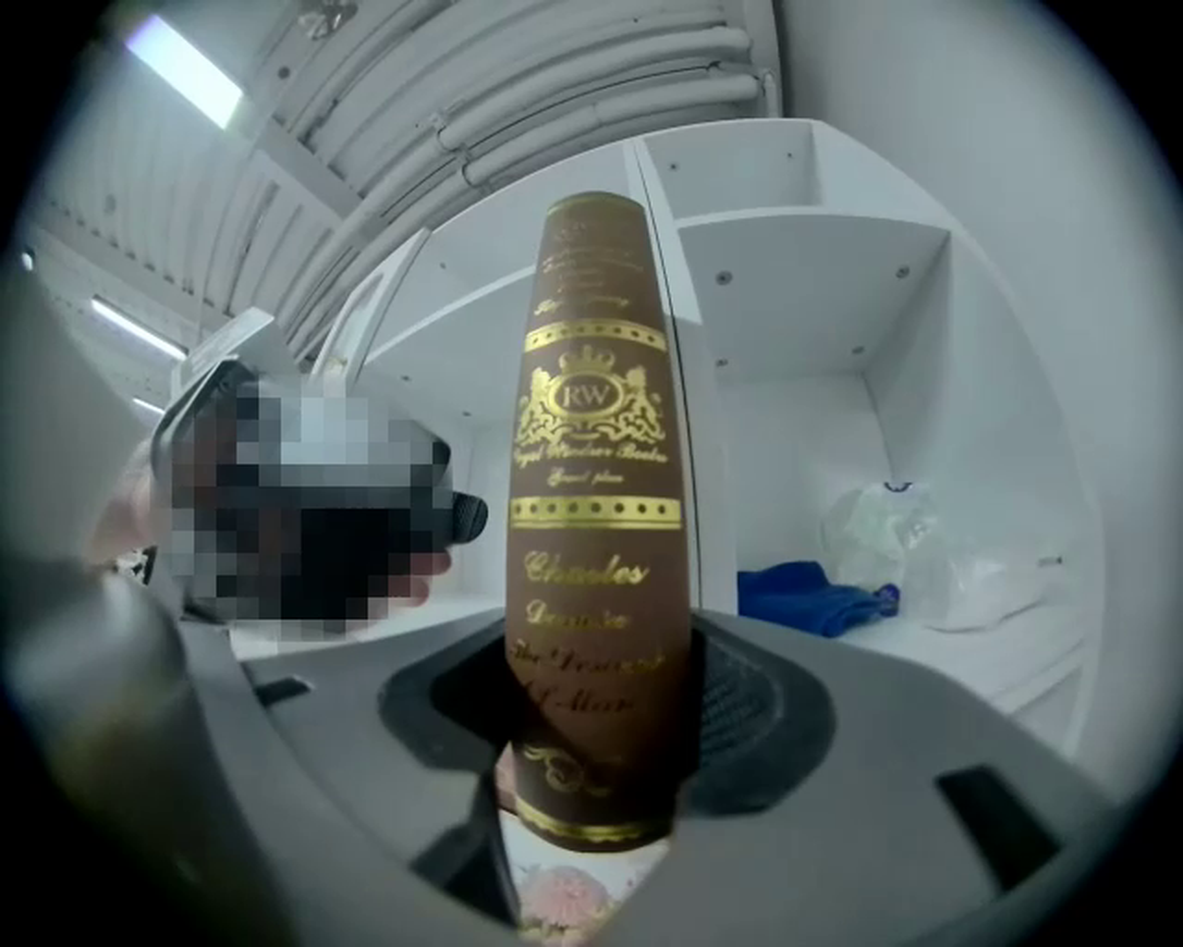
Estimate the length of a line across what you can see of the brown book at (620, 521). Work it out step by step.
Real size ≈ 5.2 cm
Endpoints: (509, 521), (684, 521)
Apparent size = 684 − 509 = 175 px
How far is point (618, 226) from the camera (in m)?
0.102
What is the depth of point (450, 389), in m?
0.384
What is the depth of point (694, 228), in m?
0.166
